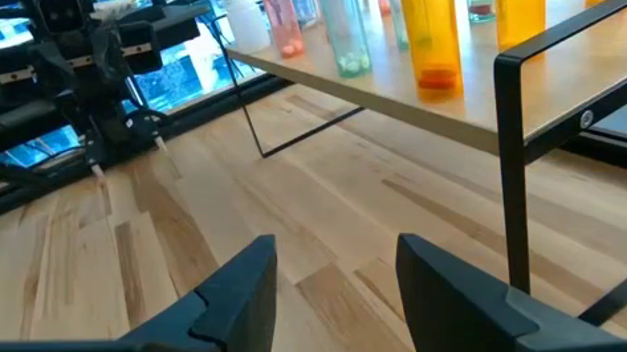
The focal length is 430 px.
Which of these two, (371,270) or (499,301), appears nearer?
(499,301)

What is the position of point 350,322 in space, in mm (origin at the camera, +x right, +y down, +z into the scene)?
(26, 103, 302)

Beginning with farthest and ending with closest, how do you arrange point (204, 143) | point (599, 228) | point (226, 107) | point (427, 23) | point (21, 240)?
point (226, 107) > point (204, 143) > point (21, 240) > point (599, 228) > point (427, 23)

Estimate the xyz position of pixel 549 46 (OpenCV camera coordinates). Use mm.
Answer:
(85, -47, 156)

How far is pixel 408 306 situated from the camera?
97mm

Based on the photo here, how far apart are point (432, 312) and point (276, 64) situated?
0.310 m

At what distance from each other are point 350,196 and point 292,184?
81 mm

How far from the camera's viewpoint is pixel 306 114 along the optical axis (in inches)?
25.75

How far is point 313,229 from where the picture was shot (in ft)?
1.325

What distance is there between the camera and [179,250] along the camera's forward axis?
17.01 inches

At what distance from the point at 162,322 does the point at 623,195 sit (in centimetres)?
38.3

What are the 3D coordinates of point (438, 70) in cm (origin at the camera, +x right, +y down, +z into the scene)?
(6.1, -5.2, 21.3)

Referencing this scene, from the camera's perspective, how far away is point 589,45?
0.223 meters

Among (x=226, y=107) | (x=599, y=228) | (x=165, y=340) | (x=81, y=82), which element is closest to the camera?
(x=165, y=340)

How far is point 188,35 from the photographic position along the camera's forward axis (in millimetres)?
1089

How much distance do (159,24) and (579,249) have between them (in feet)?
3.368

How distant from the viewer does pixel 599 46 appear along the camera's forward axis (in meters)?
0.219

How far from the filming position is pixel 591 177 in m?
0.364

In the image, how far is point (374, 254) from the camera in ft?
1.161

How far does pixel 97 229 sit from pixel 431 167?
0.400 m

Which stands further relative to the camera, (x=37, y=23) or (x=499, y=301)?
(x=37, y=23)

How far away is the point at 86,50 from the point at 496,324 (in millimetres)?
568
